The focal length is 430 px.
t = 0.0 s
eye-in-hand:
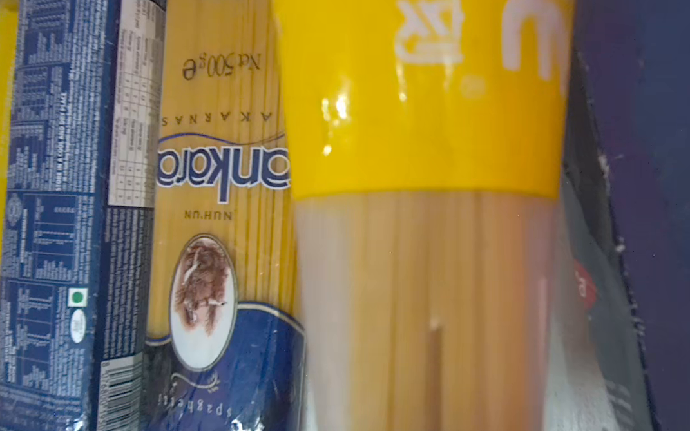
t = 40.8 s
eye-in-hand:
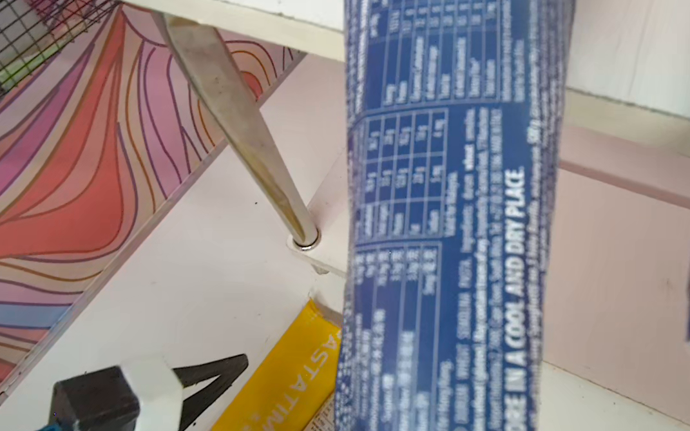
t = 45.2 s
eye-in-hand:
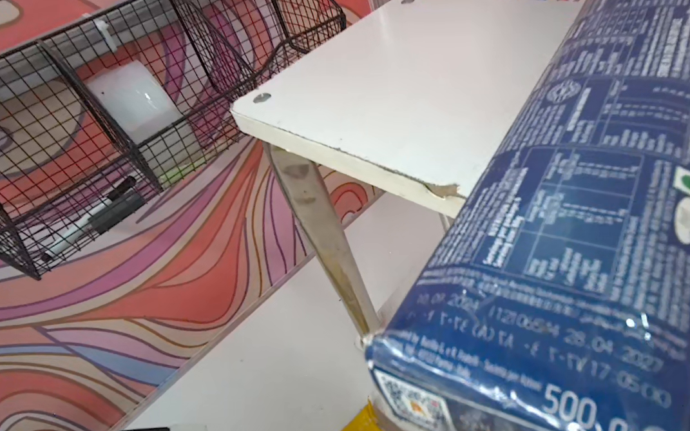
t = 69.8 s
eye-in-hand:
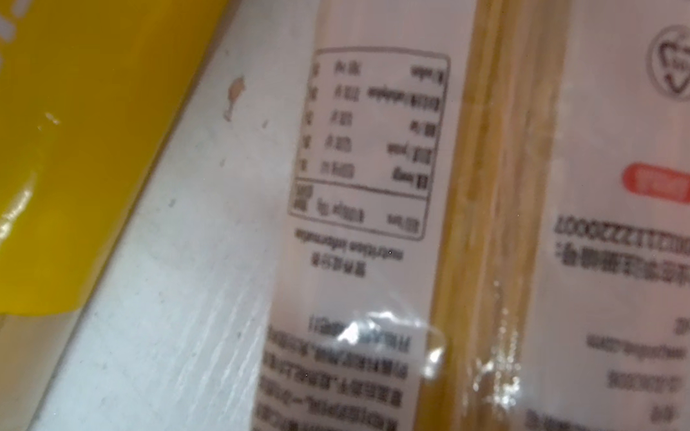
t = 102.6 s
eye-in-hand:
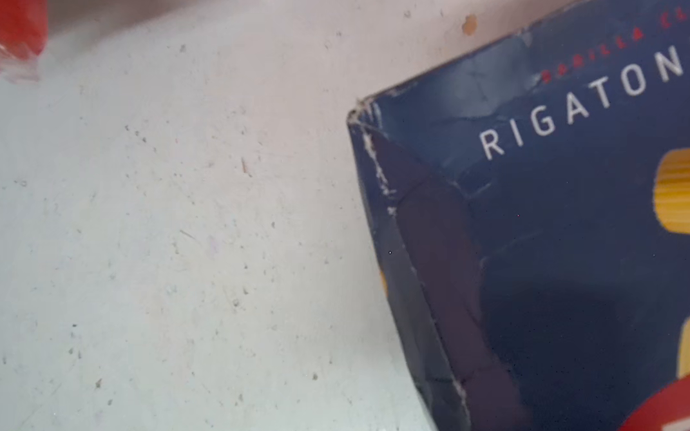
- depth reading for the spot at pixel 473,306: 9 centimetres
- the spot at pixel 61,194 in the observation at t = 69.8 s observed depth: 11 centimetres
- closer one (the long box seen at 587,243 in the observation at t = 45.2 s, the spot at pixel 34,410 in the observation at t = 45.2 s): the long box seen at 587,243 in the observation at t = 45.2 s
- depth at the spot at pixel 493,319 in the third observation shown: 9 centimetres
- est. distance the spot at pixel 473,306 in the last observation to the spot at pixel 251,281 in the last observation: 12 centimetres
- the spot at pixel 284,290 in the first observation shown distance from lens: 20 centimetres
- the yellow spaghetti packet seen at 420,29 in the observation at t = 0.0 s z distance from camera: 5 centimetres
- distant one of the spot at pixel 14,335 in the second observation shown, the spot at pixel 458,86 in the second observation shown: the spot at pixel 14,335 in the second observation shown
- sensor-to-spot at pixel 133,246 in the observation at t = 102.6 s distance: 22 centimetres
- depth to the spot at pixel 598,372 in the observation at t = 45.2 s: 8 centimetres
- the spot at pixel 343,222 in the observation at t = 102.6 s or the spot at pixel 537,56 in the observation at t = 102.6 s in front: the spot at pixel 537,56 in the observation at t = 102.6 s
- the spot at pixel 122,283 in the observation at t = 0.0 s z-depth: 23 centimetres
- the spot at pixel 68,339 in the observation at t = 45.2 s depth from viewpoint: 61 centimetres
